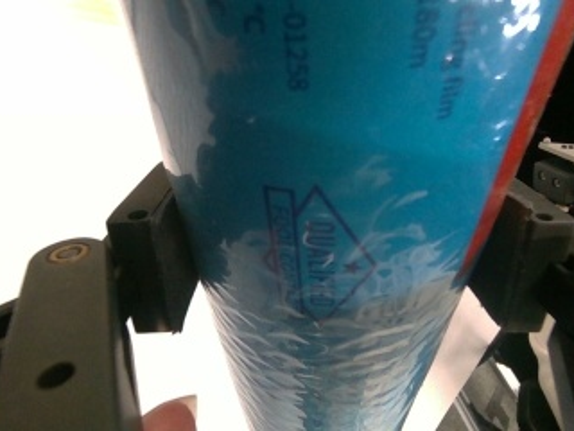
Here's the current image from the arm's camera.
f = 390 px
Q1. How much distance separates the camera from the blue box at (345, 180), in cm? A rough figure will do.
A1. Approximately 6 cm.

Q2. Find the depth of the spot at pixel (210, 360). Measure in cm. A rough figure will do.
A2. The spot at pixel (210, 360) sits about 29 cm away.

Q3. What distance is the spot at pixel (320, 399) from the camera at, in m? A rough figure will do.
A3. It's roughly 0.09 m from the lens.

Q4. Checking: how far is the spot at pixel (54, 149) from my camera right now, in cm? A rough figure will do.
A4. 29 cm from the camera.

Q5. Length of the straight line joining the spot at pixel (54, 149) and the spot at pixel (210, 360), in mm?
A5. Looks like 193 mm.

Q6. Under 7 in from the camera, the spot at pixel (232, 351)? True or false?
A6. True

